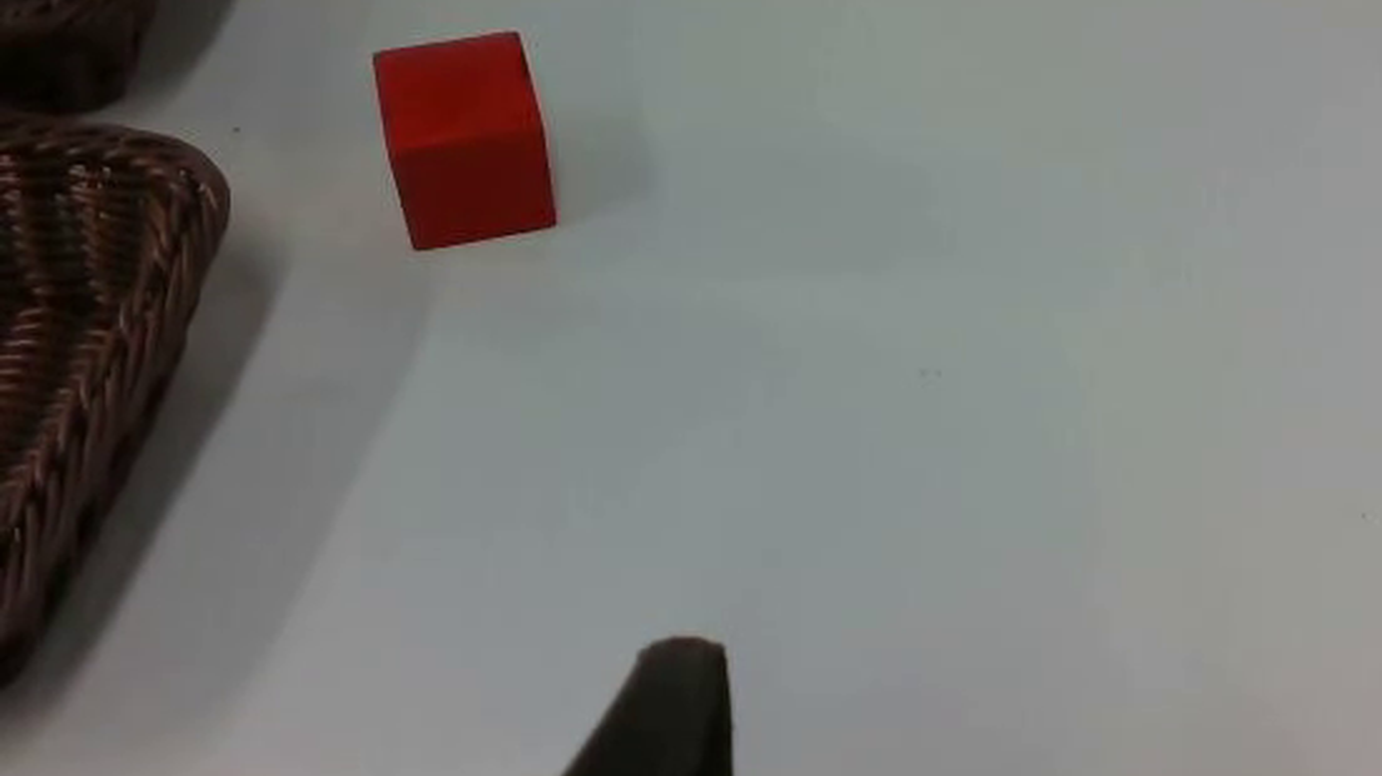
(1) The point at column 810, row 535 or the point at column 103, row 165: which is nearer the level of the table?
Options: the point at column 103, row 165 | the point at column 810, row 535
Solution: the point at column 810, row 535
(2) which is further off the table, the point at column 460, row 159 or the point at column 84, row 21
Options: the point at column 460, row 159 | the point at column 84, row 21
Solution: the point at column 84, row 21
